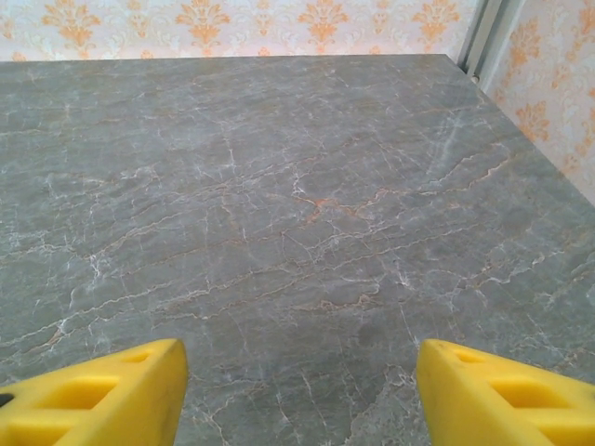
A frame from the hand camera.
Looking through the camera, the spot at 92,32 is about 41.0 cm away.
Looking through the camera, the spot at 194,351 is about 18.7 cm away.
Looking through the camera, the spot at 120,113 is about 33.9 cm away.
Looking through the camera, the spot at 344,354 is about 18.9 cm away.
